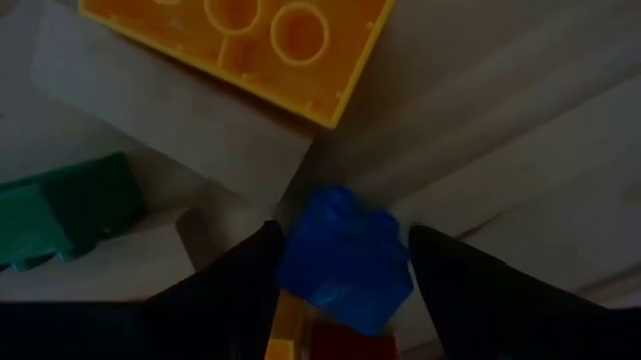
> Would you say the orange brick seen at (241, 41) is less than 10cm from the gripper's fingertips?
Yes.
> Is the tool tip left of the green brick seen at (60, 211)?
No.
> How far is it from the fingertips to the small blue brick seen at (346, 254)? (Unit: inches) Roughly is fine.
1
